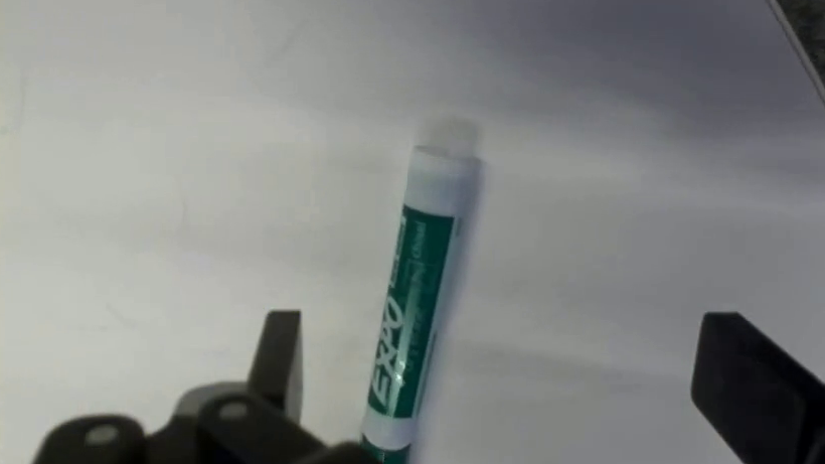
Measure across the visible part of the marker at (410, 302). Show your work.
True size ≈ 1.8 cm
Edges: (386, 298), (444, 309)
Apparent size = √((444 - 386)² + (309 - 298)²) = 59 px
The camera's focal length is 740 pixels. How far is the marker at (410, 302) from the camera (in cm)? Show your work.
Distance = focal length · true size / apparent size = 740 · 1.8 / 59 = 22.6 cm
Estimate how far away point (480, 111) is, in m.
0.219
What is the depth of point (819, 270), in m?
0.226
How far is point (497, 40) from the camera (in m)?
0.213
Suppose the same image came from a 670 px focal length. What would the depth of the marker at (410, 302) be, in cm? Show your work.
Distance = focal length · true size / apparent size = 670 · 1.8 / 59 = 20.4 cm
